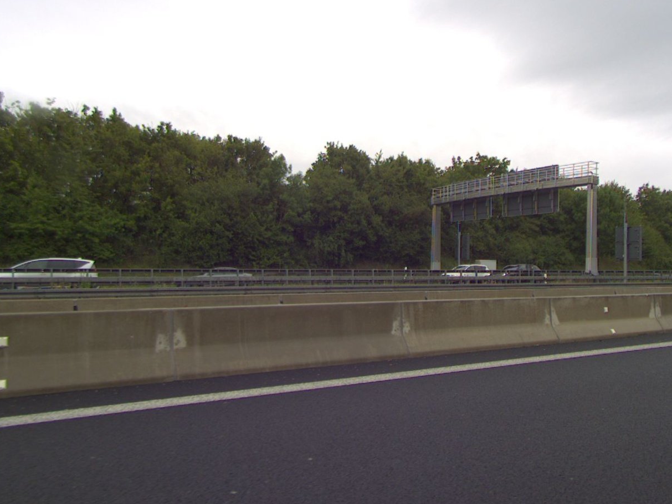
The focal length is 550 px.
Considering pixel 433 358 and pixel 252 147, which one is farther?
pixel 252 147

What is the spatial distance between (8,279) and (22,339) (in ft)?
16.1

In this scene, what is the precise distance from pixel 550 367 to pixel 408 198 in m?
50.5

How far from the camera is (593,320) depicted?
10.9 meters

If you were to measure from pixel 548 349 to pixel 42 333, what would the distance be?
23.7 feet

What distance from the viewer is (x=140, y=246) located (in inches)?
1690

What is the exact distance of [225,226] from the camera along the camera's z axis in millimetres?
44845

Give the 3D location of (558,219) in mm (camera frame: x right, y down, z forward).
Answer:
(28413, -4059, 70419)

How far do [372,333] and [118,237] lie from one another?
122 feet

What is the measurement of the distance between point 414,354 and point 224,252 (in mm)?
37793

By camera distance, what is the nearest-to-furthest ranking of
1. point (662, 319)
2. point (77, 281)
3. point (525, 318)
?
point (525, 318)
point (662, 319)
point (77, 281)

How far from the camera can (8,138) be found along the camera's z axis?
38.3m

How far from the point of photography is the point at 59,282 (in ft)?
34.6

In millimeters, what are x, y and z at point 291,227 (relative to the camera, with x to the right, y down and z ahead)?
(-4394, -2276, 53415)

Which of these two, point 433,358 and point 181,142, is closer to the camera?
point 433,358

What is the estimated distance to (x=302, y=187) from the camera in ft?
156

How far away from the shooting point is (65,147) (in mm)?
43160

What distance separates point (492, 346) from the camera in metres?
8.96

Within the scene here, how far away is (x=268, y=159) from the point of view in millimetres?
48183

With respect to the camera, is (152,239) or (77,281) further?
(152,239)

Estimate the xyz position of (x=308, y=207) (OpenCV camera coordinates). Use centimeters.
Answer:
(-260, -407, 5189)

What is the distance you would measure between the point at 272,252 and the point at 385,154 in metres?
22.5

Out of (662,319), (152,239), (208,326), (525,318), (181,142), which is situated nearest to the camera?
(208,326)
